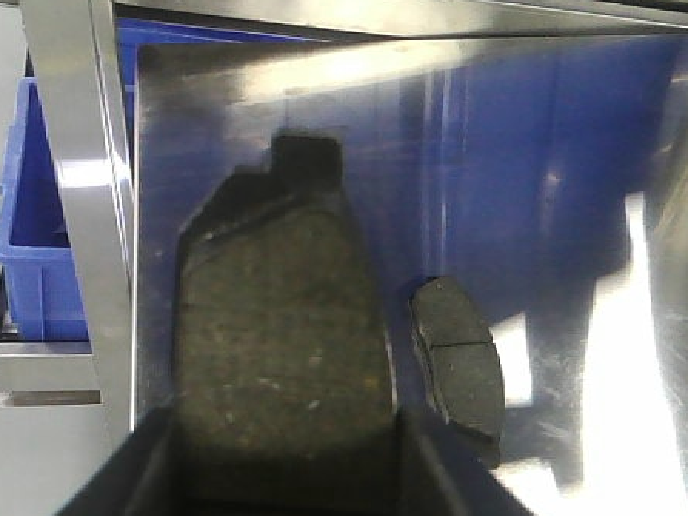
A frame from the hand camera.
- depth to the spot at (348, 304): 11 centimeters.
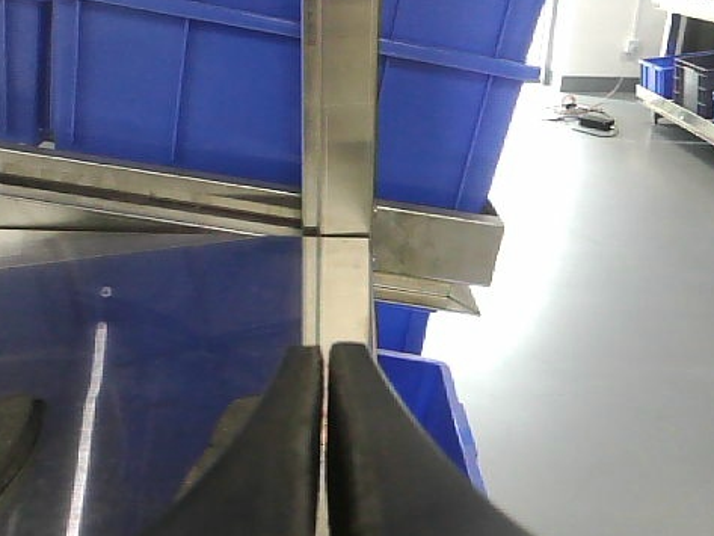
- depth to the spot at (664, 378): 218 centimeters.
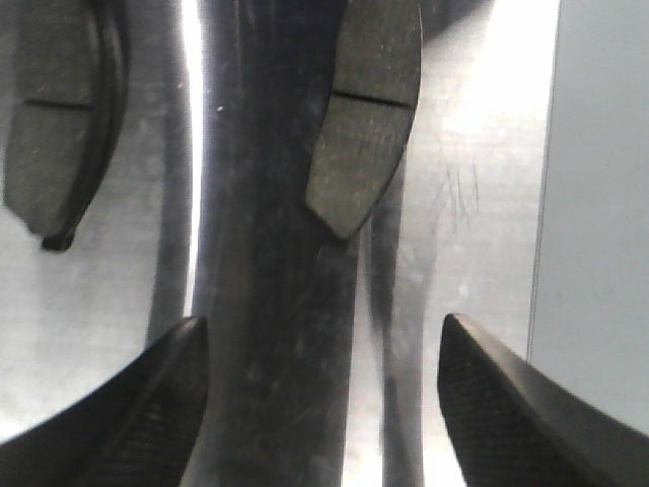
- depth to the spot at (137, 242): 22 centimeters.
